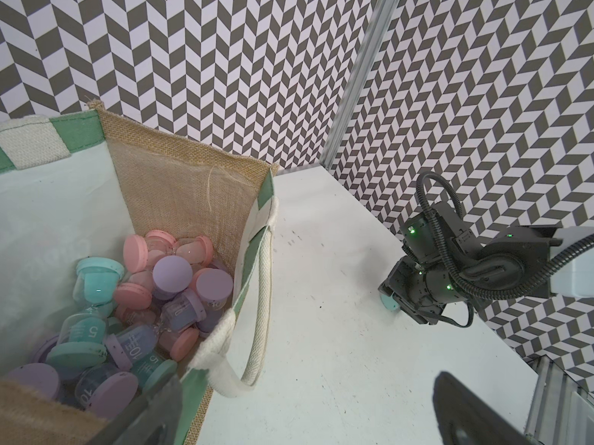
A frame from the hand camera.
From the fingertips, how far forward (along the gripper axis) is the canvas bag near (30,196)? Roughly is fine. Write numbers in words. one hundred fifty-seven millimetres
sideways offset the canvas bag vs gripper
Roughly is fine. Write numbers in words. left two hundred thirty-five millimetres
